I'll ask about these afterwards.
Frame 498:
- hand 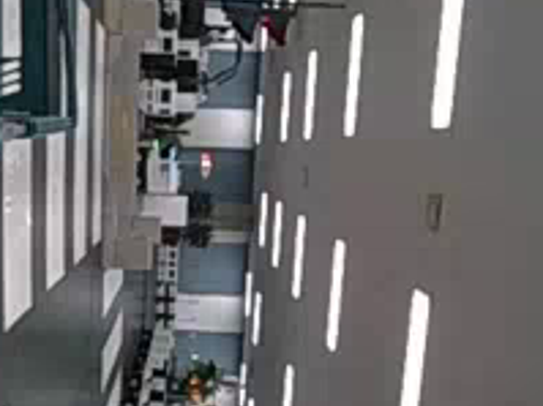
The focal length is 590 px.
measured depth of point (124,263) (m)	6.58
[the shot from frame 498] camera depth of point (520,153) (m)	3.35
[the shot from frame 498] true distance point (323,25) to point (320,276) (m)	3.22
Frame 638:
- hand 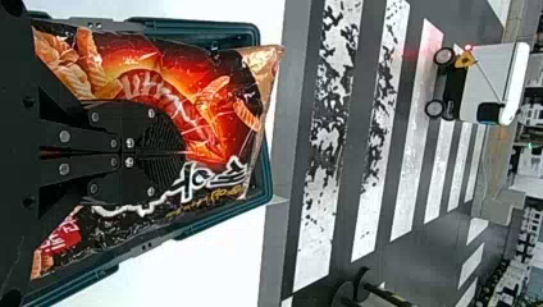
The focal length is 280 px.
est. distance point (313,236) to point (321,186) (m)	0.36
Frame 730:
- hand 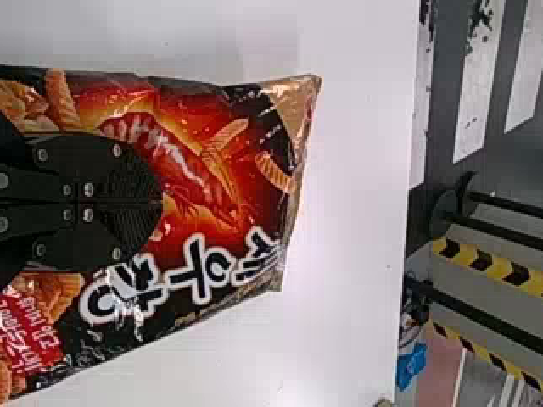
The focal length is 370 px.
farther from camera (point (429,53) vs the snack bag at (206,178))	point (429,53)
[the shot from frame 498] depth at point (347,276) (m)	6.39
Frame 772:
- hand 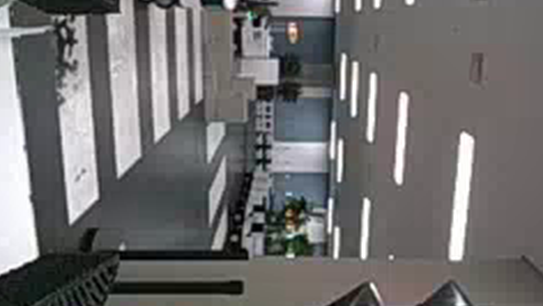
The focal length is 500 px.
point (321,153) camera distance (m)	12.88
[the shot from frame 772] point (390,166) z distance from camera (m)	7.21
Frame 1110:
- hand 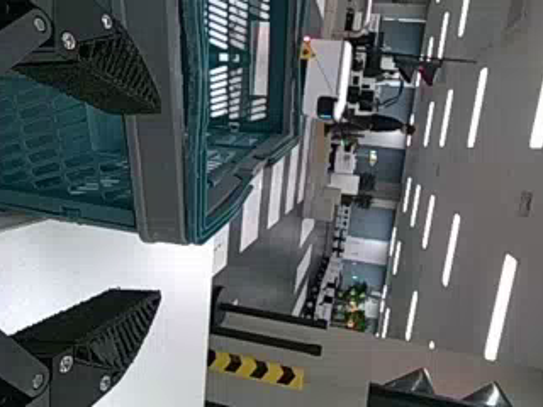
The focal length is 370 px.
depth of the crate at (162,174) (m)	0.21
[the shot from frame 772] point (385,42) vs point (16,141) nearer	point (16,141)
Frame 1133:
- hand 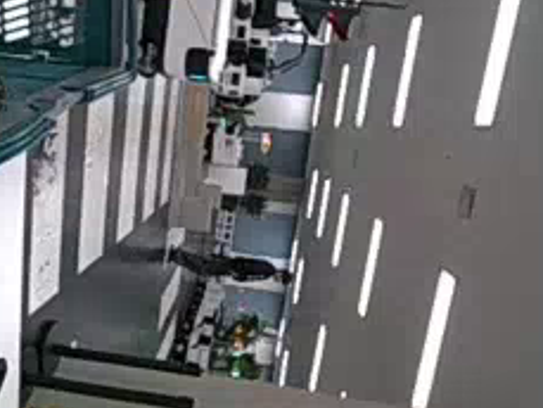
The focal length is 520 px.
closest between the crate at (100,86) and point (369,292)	crate at (100,86)
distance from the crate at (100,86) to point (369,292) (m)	6.48
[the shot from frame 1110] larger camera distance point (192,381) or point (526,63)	point (526,63)
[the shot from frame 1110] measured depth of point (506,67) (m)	4.80
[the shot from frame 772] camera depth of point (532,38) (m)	3.13
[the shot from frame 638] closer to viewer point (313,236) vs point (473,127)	point (313,236)
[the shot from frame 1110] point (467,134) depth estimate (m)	6.22
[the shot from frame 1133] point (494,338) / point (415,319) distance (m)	1.44
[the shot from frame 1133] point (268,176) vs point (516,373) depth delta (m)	9.26
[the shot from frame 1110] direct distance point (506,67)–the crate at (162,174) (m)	5.92
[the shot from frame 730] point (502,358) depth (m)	2.17
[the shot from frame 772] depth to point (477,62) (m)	4.06
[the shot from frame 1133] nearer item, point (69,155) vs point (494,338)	point (69,155)
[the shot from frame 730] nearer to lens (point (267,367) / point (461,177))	point (267,367)
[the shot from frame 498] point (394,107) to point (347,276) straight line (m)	1.89
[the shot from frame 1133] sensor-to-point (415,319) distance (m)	4.90
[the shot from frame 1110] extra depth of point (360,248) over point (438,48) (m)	1.93
